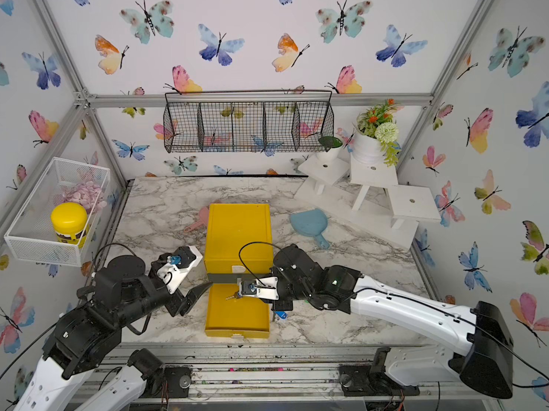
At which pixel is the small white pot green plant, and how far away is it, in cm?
(331, 146), 102.8 cm
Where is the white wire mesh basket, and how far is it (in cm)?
(57, 224), 64.3 cm
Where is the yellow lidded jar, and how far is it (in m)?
(68, 220), 0.644 m
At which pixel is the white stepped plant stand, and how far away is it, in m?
(409, 204), 0.951 m
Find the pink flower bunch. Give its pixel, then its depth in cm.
(89, 194), 70.4 cm
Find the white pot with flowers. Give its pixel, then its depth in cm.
(375, 140), 86.7 cm
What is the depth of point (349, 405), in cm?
72.1
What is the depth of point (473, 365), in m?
0.414
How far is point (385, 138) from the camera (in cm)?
83.8
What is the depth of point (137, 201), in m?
1.176
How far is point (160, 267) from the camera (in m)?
0.547
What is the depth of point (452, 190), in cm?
90.7
